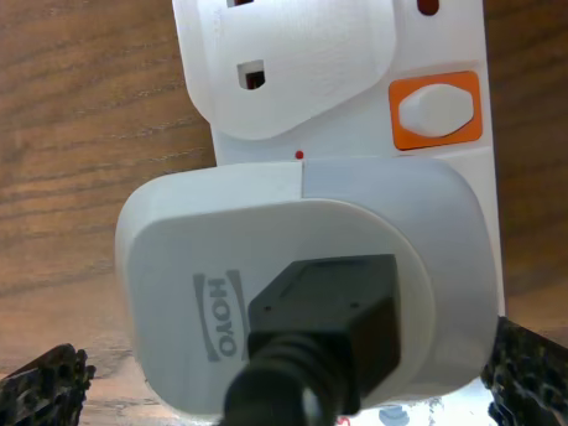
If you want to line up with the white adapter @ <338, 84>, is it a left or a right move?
right
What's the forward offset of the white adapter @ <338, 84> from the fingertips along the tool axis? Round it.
2 cm
